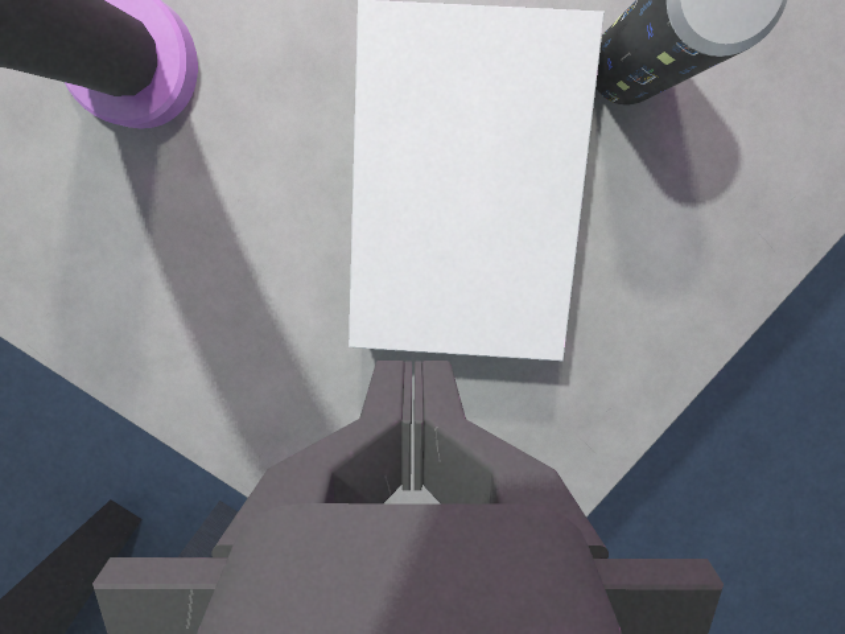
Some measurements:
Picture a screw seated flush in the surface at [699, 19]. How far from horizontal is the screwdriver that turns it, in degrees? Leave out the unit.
90

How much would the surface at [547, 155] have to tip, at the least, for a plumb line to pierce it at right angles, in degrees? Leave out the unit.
0

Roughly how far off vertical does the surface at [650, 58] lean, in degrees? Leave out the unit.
0

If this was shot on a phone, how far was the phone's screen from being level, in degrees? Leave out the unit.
13

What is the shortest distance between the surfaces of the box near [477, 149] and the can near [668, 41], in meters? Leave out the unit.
0.008

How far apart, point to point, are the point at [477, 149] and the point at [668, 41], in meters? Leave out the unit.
0.113

